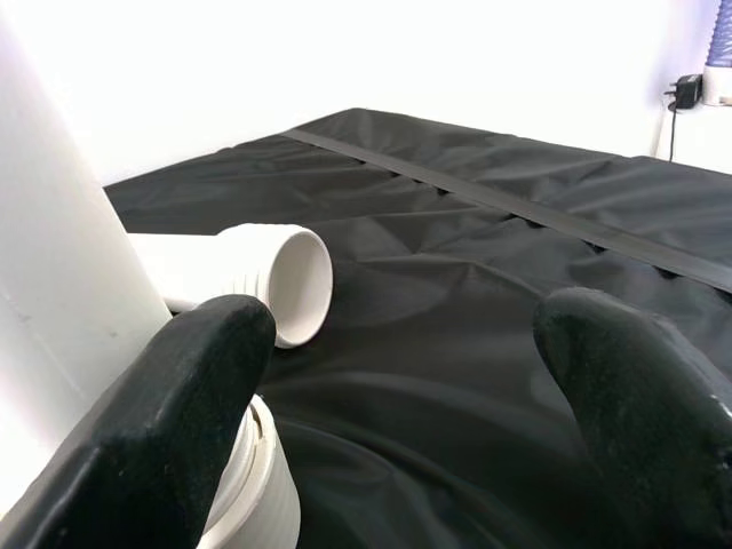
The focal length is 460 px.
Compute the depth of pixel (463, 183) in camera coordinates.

I'd estimate 302 mm.

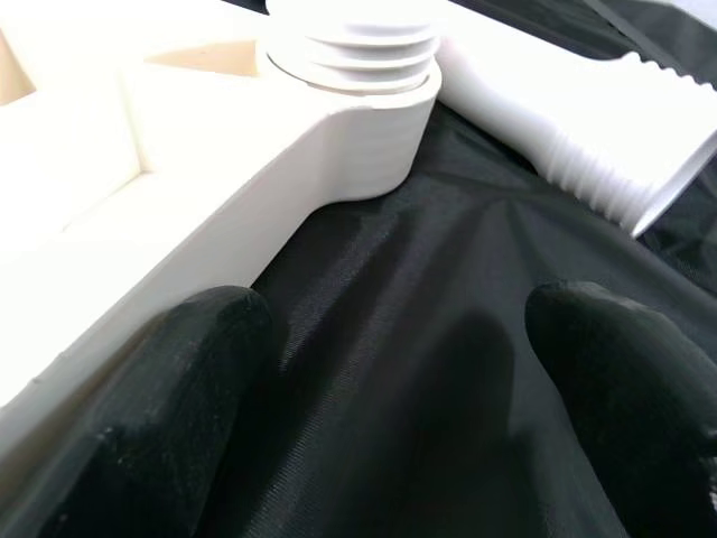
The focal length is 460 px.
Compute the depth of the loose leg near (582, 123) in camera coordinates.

I'd estimate 159 mm.

